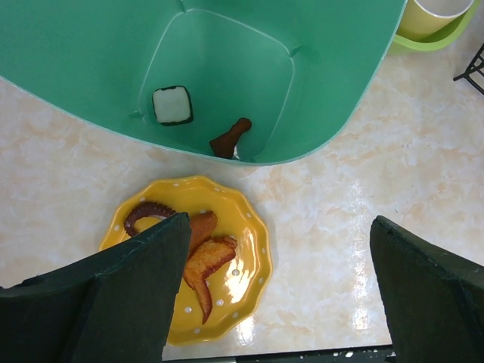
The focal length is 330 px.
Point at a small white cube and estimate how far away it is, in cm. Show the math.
Position in the image: (172, 100)
Endpoints: (169, 86), (175, 124)
Size in the image = √((175 - 169)² + (124 - 86)²) = 38 px
Actual size ≈ 4.3 cm
Distance = focal length · actual size / size in the image = 330 · 4.3 / 38 = 37.3 cm
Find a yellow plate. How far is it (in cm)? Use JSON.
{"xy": [192, 194], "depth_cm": 38.8}
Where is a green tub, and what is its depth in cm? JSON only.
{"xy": [272, 60], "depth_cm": 41.4}
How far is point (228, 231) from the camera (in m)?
0.395
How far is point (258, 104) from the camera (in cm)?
41.1
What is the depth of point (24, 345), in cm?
5.7
